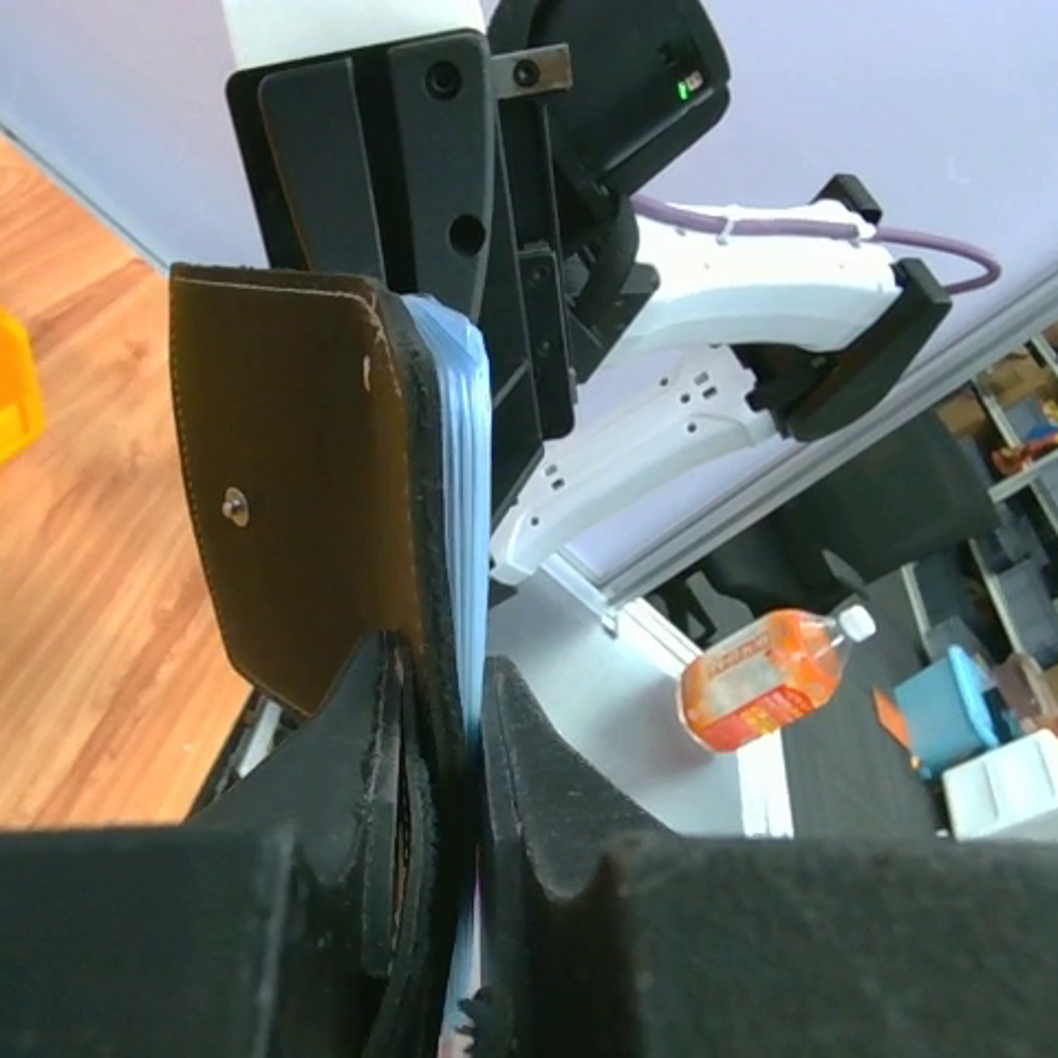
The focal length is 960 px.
(1) Planning a pinch grasp: is the orange bottle narrower than the 20 cm finger gap?
Solution: yes
(2) Can you estimate how far the orange bottle located at (759, 682) is from the card holder located at (305, 380) (cm)? Reply in plain English.
Solution: That's roughly 86 cm.
(3) For this photo, is the card holder located at (305, 380) or the orange bottle closer to the camera? Reply in plain English.
Solution: The card holder is in front.
(4) How long is the orange bottle (cm)? Reply in plain English.
Solution: 21 cm.
